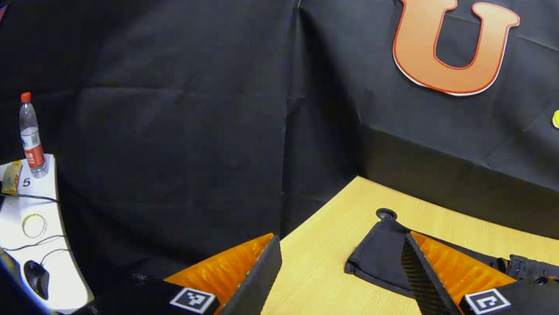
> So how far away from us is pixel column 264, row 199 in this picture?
83.2 centimetres.
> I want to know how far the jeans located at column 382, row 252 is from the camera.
42.8 centimetres.
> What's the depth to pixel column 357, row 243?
46.8 centimetres.
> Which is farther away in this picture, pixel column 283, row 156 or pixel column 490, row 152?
Pixel column 283, row 156.
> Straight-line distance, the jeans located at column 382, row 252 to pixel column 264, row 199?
47.3 centimetres.
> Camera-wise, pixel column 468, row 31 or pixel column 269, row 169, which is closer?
Pixel column 468, row 31.
